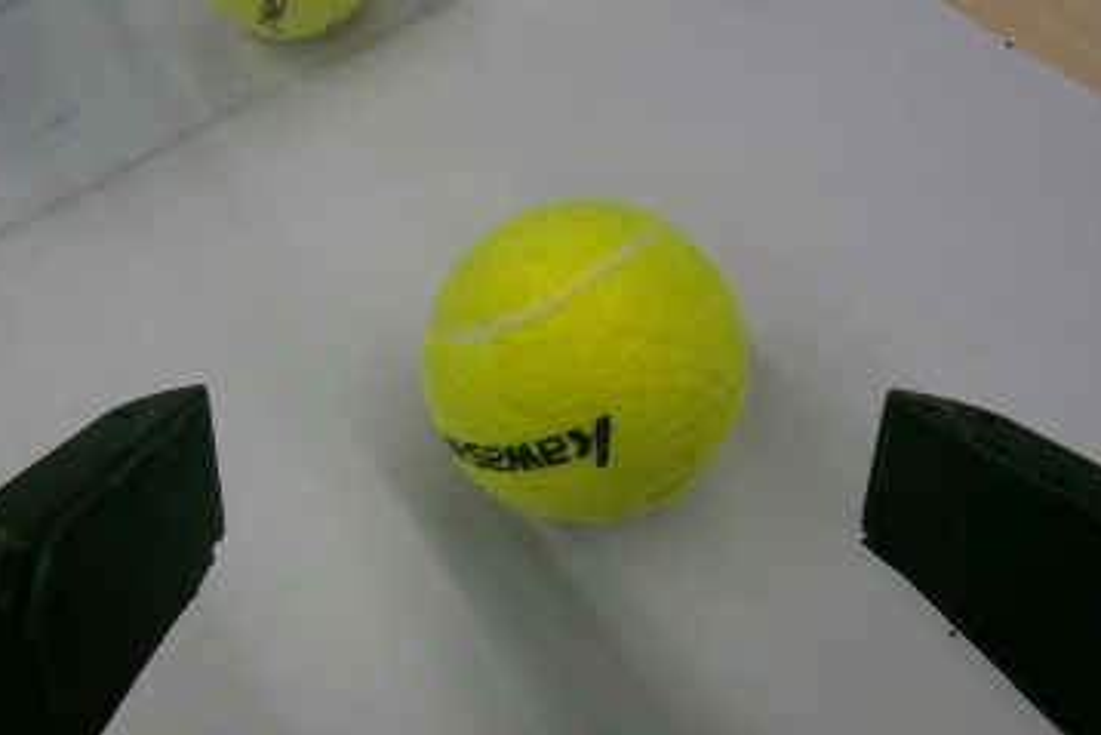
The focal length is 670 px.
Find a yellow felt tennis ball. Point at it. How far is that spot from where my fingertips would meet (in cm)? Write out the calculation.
Where the fingertips would meet: pixel (537, 407), depth ≈ 11.2 cm
Yellow felt tennis ball: pixel (588, 358), depth ≈ 11.1 cm
Ahead = object depth − fingertip depth = 11.1 − 11.2 = -0.1 cm
Right of the fingertips ≈ 0.8 cm
Down from the fingertips ≈ -0.8 cm
Straight-line distance = √(ahead² + right² + down²) = √((-0.1)² + 0.8² + (-0.8)²) = 1.1 cm
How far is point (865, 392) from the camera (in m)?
0.169
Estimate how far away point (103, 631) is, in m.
0.063
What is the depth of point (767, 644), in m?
0.147
